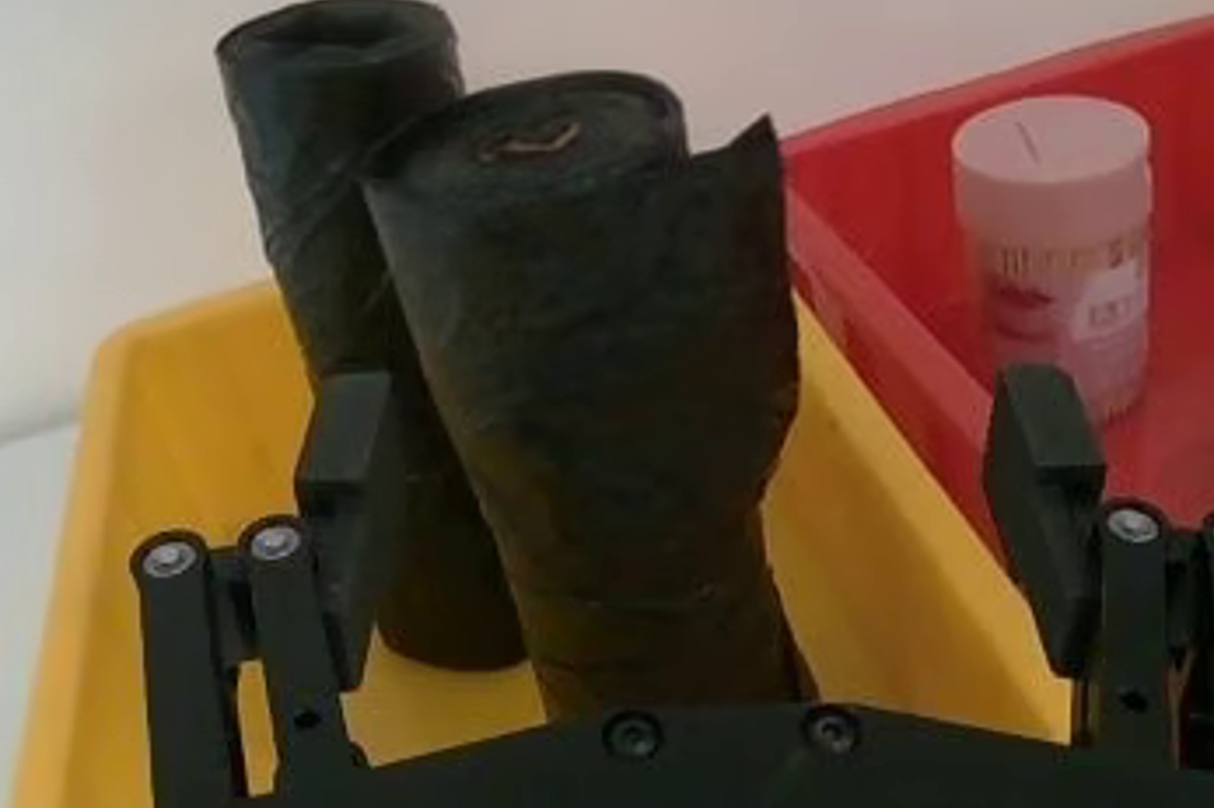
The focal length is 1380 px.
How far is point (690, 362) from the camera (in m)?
0.212
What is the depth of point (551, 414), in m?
0.215
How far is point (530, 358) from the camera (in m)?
0.209
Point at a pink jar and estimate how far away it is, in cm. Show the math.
Position in the image: (1051, 169)
Edges: (970, 258), (1145, 258)
Apparent span = 1145 − 970 = 175 px
Actual span ≈ 4.7 cm
Distance from the camera = focal length × actual span / apparent span = 1380 × 4.7 / 175 = 37.1 cm
